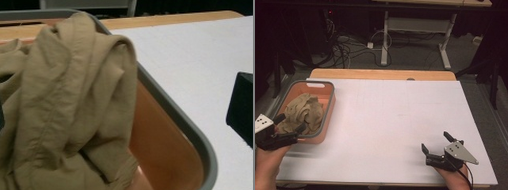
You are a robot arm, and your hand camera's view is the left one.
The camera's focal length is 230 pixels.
Question: Is the surface at (x=83, y=102) further back in the scene than the surface at (x=203, y=174)?
Answer: no

Question: Which object lies further away from the lens, the cloth seen at (x=64, y=121) or the bin seen at (x=191, y=146)?
Answer: the bin

Question: I'd like to know the distance between the bin seen at (x=191, y=146) and the cloth seen at (x=64, y=121).
Answer: around 0.095 m

Question: How far from the camera would you say the surface at (x=138, y=38) is?
Answer: around 0.467 m

Question: Say the depth of the surface at (x=97, y=121).
Answer: around 0.133 m

